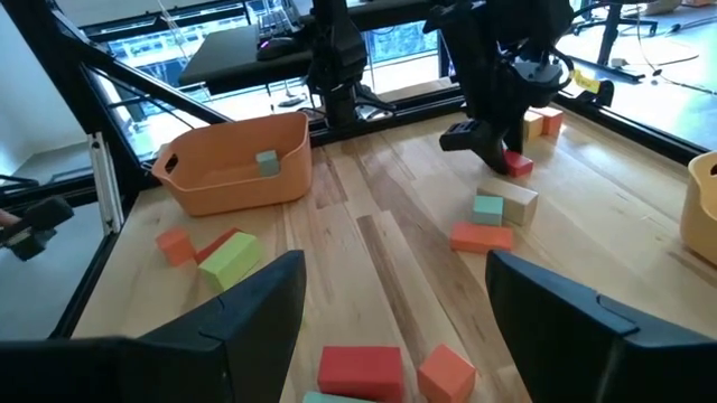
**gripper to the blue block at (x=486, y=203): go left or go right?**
right

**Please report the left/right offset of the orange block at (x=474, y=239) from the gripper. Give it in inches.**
4.0 right

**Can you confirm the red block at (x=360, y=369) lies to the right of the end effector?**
No

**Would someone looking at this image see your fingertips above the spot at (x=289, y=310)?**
Yes

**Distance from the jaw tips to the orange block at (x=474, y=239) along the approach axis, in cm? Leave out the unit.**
24.4

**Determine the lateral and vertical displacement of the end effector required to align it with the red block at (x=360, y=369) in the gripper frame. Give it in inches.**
0.6 left, then 6.0 down

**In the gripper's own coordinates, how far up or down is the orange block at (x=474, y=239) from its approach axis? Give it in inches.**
4.4 down

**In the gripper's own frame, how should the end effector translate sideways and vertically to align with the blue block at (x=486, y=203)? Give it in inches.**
4.7 right, then 3.3 down

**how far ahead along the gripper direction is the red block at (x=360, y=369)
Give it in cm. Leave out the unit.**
10.8

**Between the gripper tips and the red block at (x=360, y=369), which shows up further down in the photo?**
The red block at (x=360, y=369)

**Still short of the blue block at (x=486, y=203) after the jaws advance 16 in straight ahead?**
No

